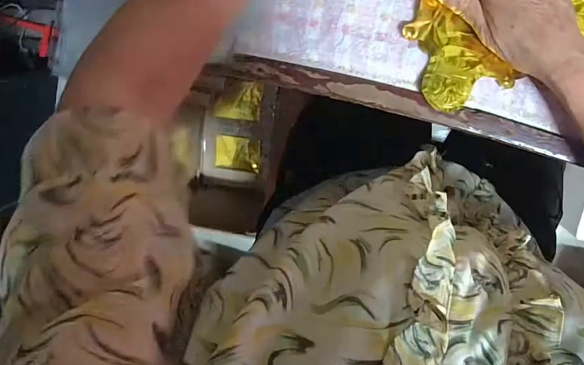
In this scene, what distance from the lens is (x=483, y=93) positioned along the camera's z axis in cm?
32.2

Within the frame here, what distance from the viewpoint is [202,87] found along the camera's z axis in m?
0.356

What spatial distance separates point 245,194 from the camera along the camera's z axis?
114.0 cm

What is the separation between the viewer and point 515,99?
317 millimetres

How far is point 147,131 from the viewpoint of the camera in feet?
0.725

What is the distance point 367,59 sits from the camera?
1.097 feet
